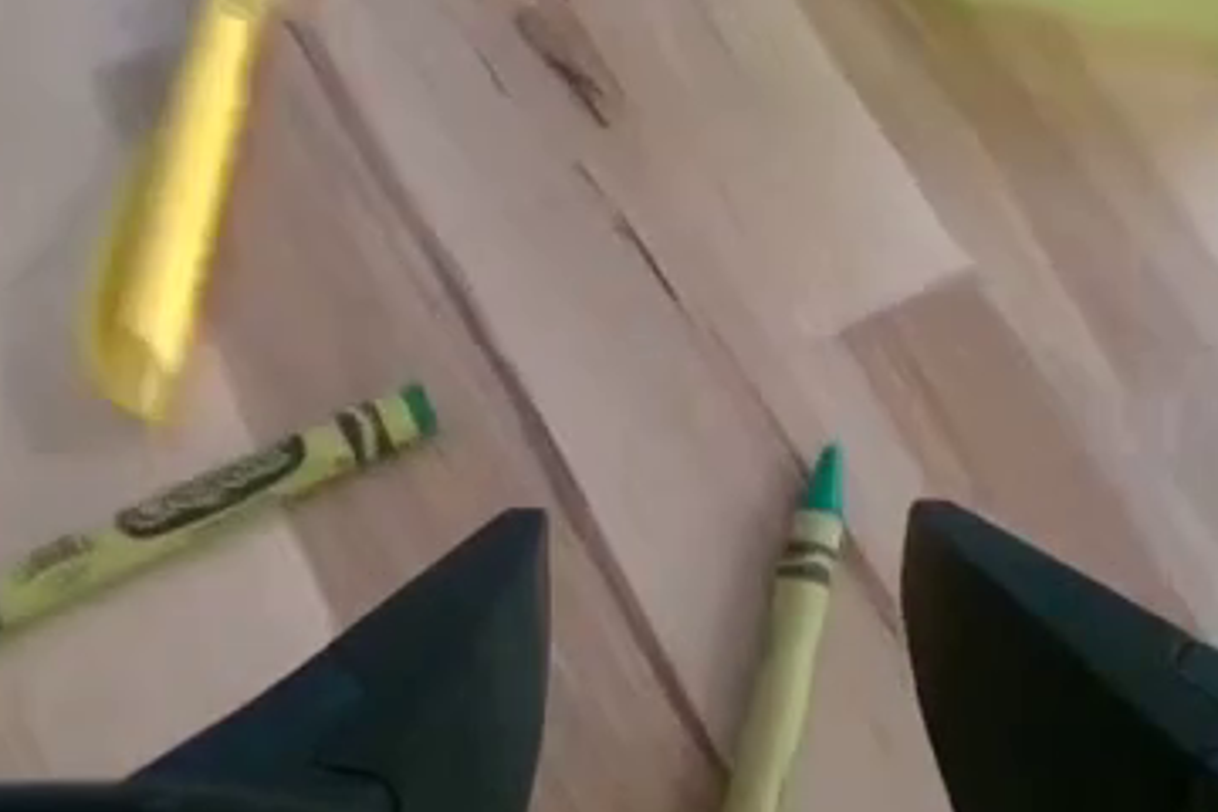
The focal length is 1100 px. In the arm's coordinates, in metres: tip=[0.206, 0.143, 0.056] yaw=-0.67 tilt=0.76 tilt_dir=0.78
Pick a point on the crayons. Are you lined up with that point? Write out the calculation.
Crayons: at (776, 664)
Where the gripper would land if lowered vertically: (633, 649)
Error right in the image ≈ 0.022 m
Error up in the image ≈ -0.002 m
Image right, in the arm's axes = (cos(yaw), sin(yaw)) = (cos(-0.67), sin(-0.67)) = (0.784, -0.621)
Image up, in the arm's axes = (-sin(yaw), cos(yaw)) = (0.621, 0.784)
Move = error right * image right + error up * image up = 0.022 * (0.784, -0.621) + (-0.002) * (0.621, 0.784) = (0.016, -0.015) m
New position = tip + move = (0.206, 0.143) + (0.016, -0.015) = (0.222, 0.128) m
Distance to move = sqrt(0.016^2 + (-0.015)^2) = 0.022 m
Lined up (within 0.02 m)? 0.022 >= 0.02, so no
